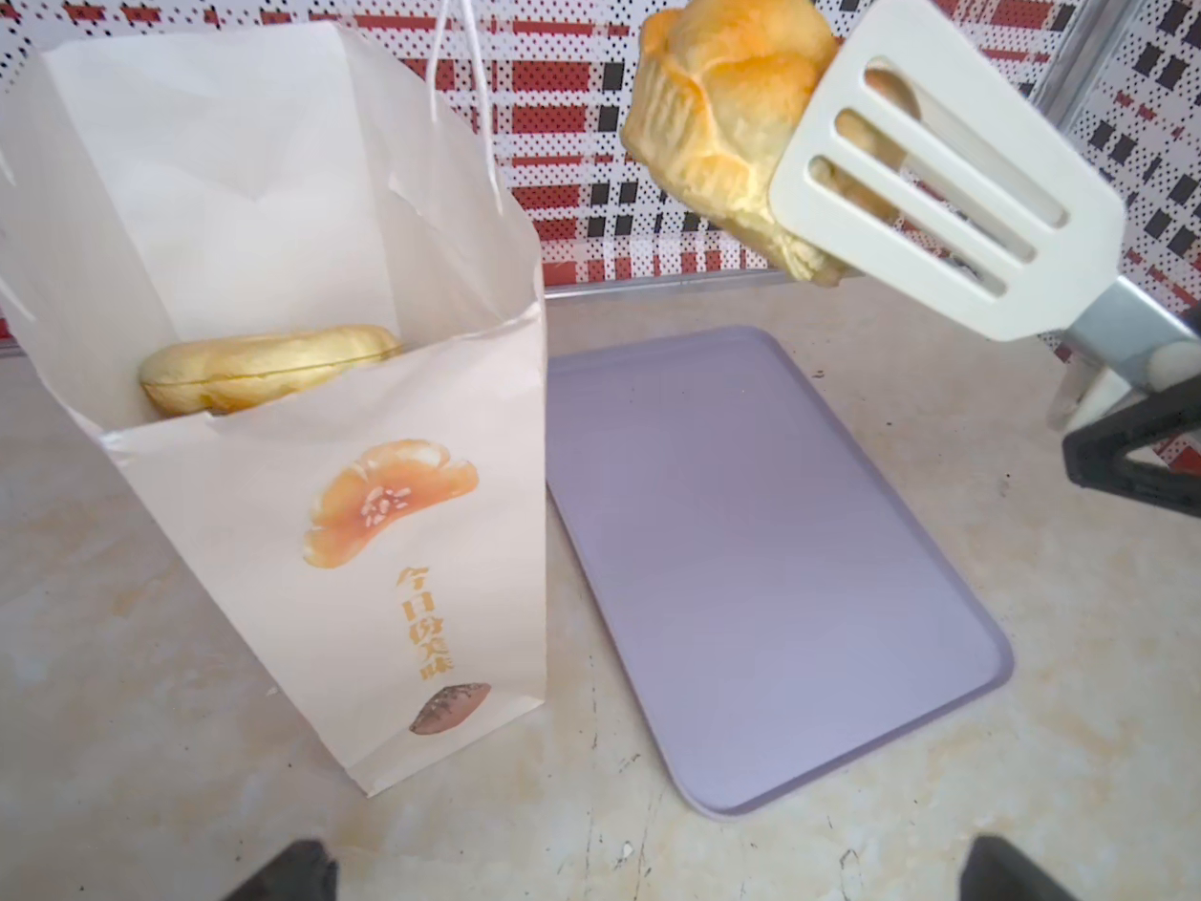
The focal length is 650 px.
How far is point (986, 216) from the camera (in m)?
0.158
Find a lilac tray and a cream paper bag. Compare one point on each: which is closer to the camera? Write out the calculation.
Lilac tray: pixel (801, 631), depth ≈ 44.8 cm
Cream paper bag: pixel (253, 181), depth ≈ 30.6 cm
Comparison: 30.6 < 44.8
Answer: cream paper bag
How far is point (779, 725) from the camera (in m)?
0.406
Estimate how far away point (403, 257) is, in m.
0.333
